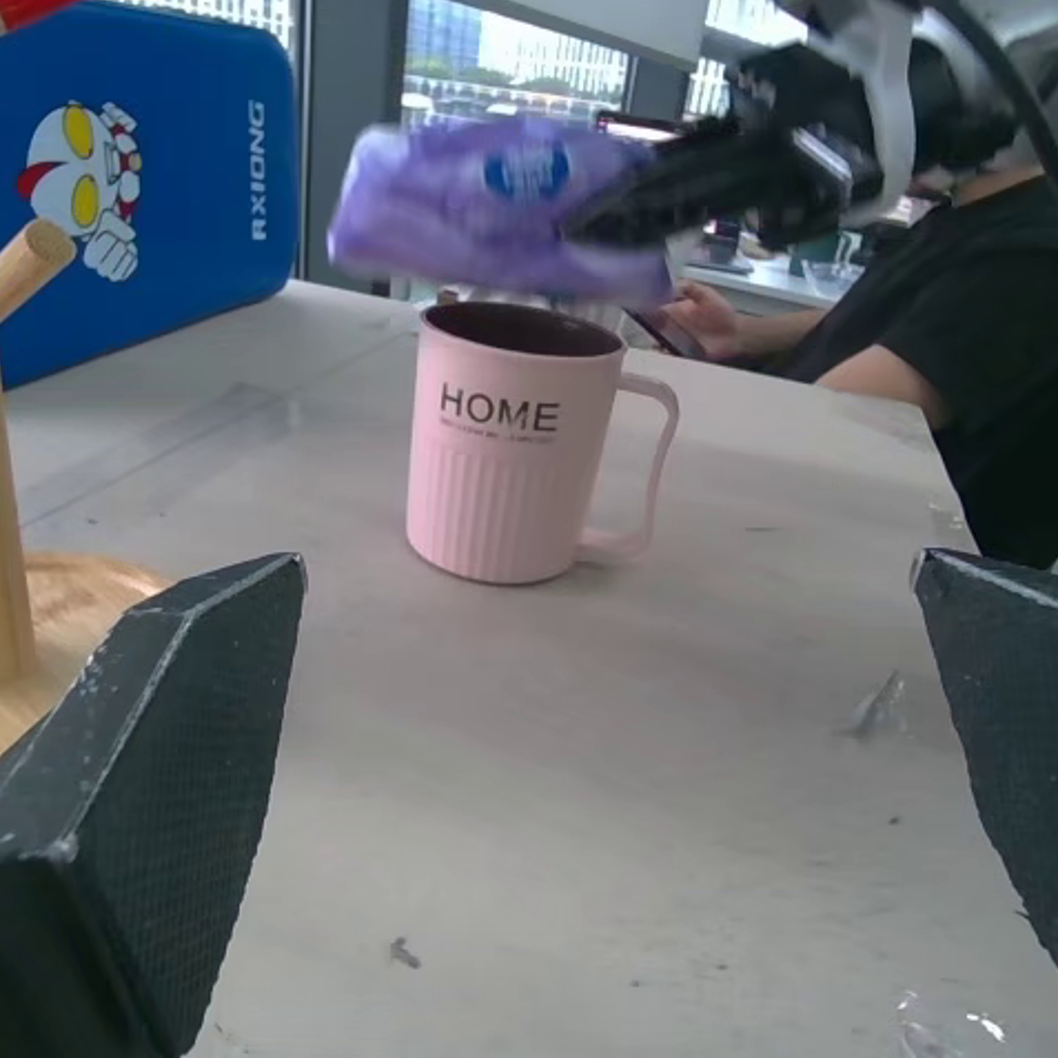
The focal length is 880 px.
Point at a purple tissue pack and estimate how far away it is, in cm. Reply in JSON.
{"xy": [466, 202], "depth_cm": 29.8}
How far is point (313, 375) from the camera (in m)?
0.549
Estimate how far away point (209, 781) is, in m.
0.073
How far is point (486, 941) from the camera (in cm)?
20.4
